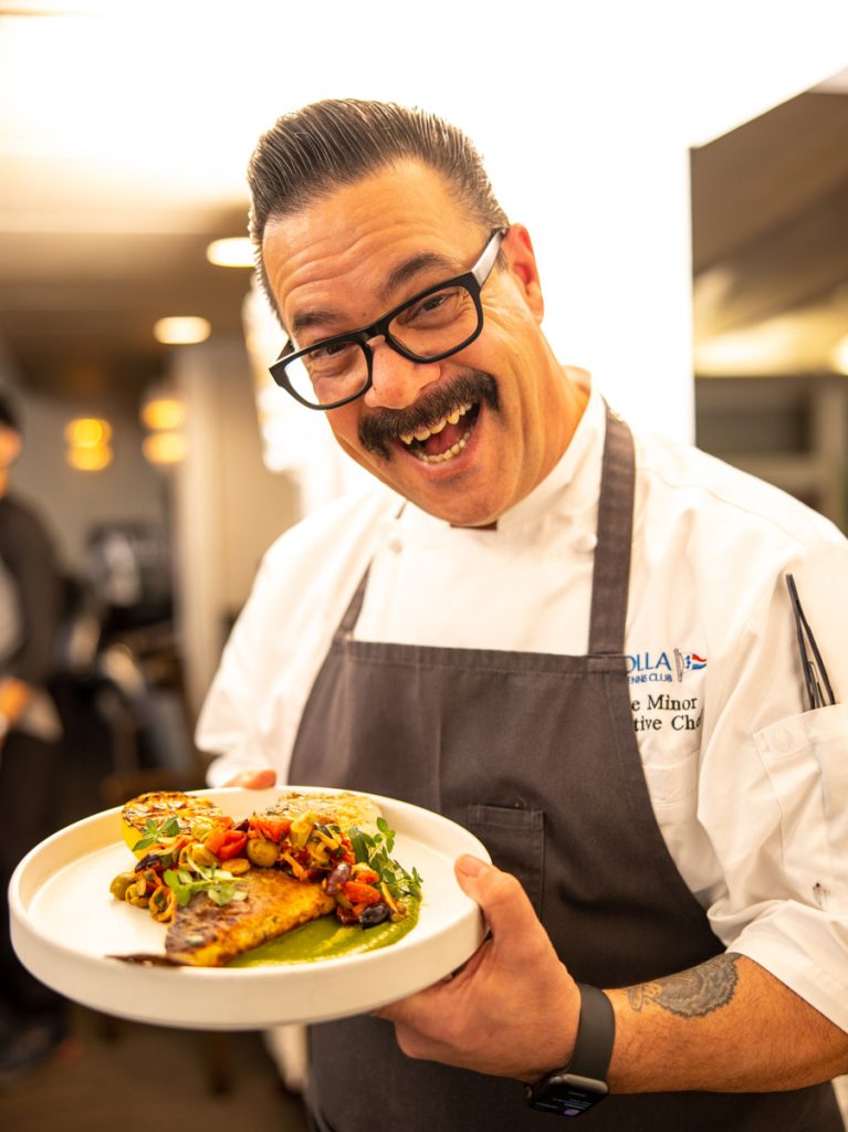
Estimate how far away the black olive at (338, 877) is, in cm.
65.3
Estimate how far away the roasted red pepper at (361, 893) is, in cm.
64.7
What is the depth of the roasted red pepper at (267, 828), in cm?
69.8
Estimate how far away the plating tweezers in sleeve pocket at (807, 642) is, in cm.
72.8
